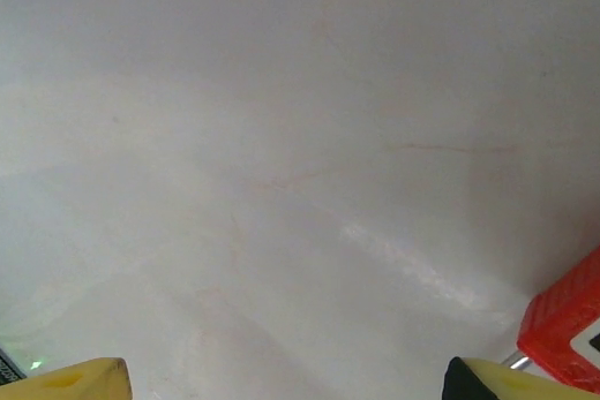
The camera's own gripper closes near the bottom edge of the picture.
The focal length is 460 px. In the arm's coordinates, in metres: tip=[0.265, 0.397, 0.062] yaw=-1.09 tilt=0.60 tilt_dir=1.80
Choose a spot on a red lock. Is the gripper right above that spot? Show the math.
Red lock: at (597, 321)
Where the gripper would land: (379, 291)
Error right in the picture ~ 0.051 m
Error up in the picture ~ 0.017 m (measured parallel to the ground, though from here the point appears below the landing spot)
Picture right, in the arm's axes = (cos(yaw), sin(yaw)) = (cos(-1.09), sin(-1.09)) = (0.462, -0.887)
Picture up, in the arm's axes = (-sin(yaw), cos(yaw)) = (0.887, 0.462)
Move = error right * picture right + error up * picture up = 0.051 * (0.462, -0.887) + 0.017 * (0.887, 0.462) = (0.039, -0.037) m
New position = tip + move = (0.265, 0.397) + (0.039, -0.037) = (0.304, 0.360) m
Distance to move = sqrt(0.039**2 + (-0.037)**2) = 0.054 m
Lined up (within 0.02 m)? 0.054 >= 0.02, so no
